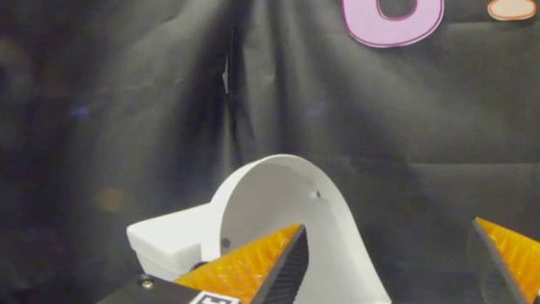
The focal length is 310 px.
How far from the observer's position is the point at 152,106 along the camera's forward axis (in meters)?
0.65

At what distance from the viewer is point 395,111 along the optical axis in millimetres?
629

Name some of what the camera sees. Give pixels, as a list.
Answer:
- toilet lid (291,211)
- tank (168,240)

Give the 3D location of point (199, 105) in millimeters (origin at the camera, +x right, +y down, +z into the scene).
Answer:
(-172, -118, 722)

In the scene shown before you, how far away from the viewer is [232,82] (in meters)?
0.80

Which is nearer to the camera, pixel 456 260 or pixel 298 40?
pixel 456 260

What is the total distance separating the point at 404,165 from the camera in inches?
24.92

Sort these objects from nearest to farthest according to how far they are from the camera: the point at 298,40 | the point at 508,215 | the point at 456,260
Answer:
the point at 508,215, the point at 456,260, the point at 298,40

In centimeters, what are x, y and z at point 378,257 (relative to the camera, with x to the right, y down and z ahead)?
(24.7, 31.3, 71.2)

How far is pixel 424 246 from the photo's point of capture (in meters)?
0.63

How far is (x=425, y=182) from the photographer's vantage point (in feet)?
1.99

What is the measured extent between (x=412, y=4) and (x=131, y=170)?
0.75m

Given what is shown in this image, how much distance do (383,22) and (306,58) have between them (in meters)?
0.22

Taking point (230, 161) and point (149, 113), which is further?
point (230, 161)

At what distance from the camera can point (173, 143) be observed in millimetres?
680

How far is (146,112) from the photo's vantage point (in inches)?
25.41

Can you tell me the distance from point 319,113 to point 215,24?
1.203 feet

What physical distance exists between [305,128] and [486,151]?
1.422 ft
